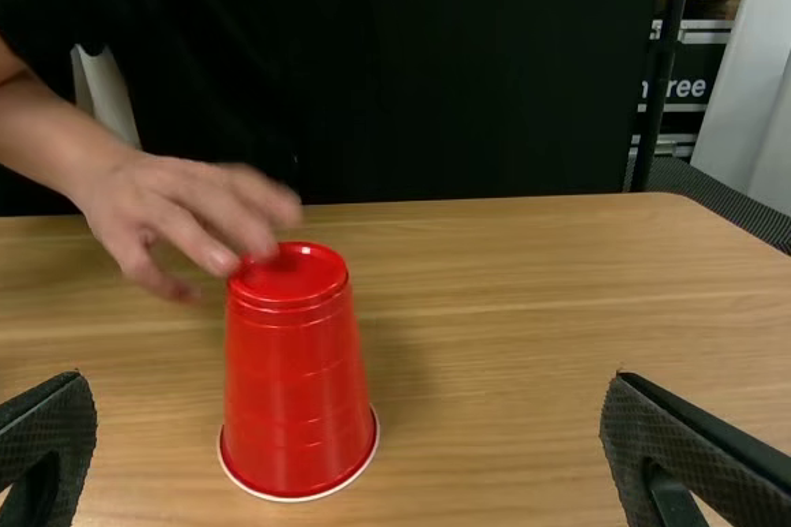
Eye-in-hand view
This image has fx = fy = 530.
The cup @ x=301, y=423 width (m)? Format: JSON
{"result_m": 0.075}

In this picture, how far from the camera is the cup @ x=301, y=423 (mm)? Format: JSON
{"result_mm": 267}

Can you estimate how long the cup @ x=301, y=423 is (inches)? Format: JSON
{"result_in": 5.3}

